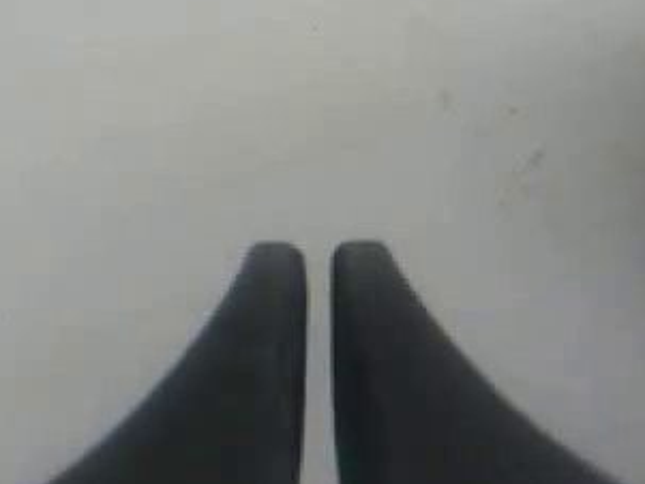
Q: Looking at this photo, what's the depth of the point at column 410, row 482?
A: 7.4 centimeters
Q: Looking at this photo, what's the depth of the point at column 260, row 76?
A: 26.5 centimeters
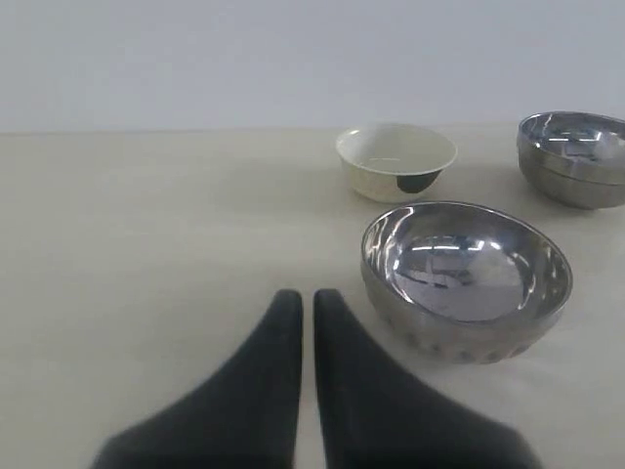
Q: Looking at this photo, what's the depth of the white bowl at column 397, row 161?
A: 56.4 centimeters
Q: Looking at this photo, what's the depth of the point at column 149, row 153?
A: 59.5 centimeters
